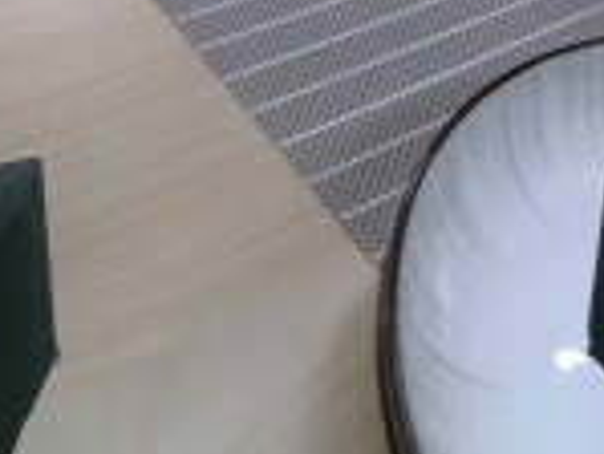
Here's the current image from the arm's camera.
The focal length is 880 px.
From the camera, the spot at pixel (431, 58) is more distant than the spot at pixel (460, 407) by 7.9 cm.
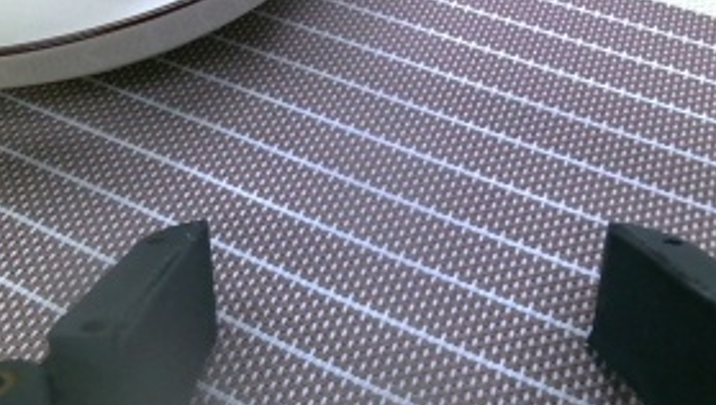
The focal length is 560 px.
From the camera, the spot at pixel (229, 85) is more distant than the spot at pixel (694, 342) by 6.7 cm.
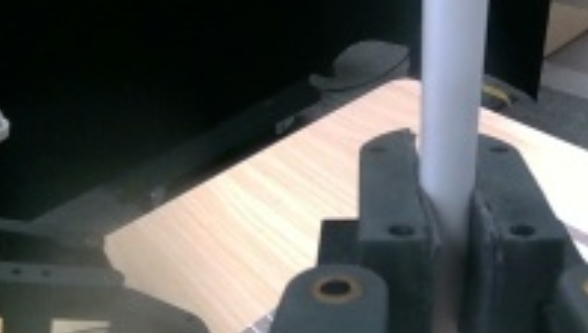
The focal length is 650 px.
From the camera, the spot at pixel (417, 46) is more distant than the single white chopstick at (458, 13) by 174.2 cm.
